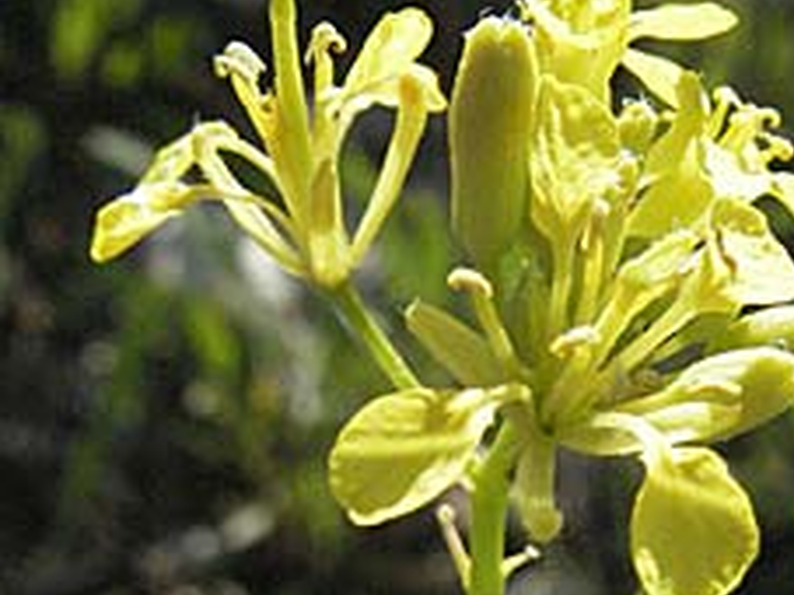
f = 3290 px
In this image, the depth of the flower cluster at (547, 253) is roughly 126 mm.
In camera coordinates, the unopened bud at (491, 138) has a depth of 123 mm.
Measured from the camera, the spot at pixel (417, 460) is 118 mm away.
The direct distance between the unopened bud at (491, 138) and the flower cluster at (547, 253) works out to 6 mm.
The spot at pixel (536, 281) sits 125 mm from the camera.
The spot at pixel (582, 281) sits 125 mm from the camera.
